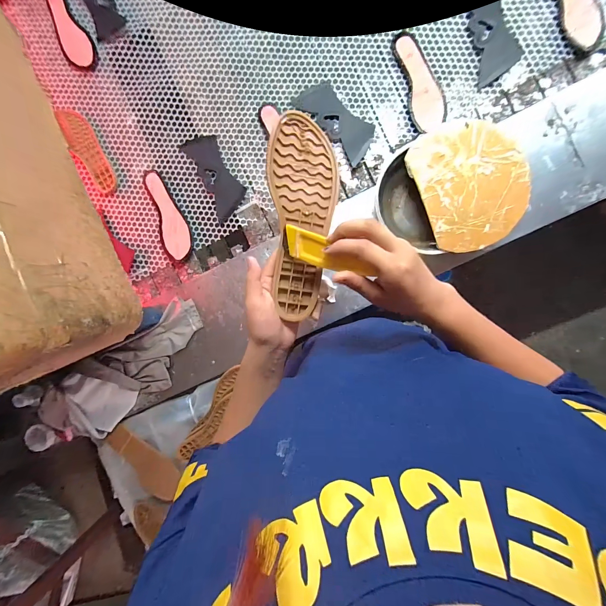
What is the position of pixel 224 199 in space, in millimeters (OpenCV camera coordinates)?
(-193, -253, 688)

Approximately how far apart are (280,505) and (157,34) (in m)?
0.999

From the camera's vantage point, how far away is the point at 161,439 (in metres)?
0.700

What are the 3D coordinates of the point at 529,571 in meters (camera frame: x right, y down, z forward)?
(0.112, 0.132, 0.139)

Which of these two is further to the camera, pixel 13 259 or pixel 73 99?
pixel 73 99

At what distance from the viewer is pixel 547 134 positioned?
586 millimetres

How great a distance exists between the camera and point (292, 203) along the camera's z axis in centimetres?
33.9

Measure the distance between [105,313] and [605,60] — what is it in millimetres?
1115

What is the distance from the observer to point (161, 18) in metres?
0.681

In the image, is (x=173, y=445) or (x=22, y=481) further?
(x=22, y=481)

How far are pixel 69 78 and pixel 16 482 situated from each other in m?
1.124

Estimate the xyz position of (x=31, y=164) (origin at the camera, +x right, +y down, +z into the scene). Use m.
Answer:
(-0.448, -0.229, 0.464)

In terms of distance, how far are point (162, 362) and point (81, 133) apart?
1.990 ft

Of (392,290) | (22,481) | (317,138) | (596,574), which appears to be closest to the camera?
(596,574)

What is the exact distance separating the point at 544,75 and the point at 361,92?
0.387 metres

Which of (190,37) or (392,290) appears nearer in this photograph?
(392,290)

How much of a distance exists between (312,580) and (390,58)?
86.9cm

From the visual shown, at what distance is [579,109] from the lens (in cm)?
57.6

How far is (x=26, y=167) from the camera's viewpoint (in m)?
0.455

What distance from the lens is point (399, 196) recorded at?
60.6 cm

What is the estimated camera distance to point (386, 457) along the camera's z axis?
19.4cm

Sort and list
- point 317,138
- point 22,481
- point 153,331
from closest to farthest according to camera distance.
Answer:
1. point 317,138
2. point 153,331
3. point 22,481

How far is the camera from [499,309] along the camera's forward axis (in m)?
1.392
